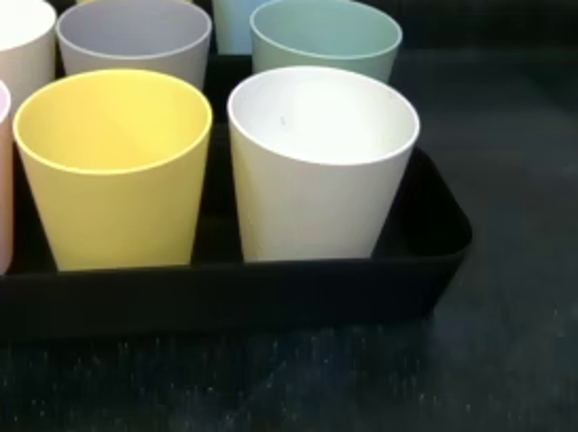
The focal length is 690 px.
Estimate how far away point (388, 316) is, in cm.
28.8
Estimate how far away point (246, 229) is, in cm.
28.8
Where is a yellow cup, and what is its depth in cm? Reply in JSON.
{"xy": [113, 123], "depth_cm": 29.7}
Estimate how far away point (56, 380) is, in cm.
26.4
